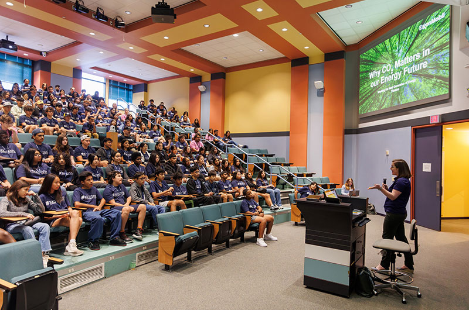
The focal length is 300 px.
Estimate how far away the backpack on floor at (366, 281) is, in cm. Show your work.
Endpoints: (363, 266), (365, 297)
Real size ≈ 33.8 cm
Size in pixels = √((365 − 363)² + (297 − 266)²) = 31 px
Depth = focal length × real size ÷ size in pixels = 300 × 33.8 ÷ 31 = 327.1 cm
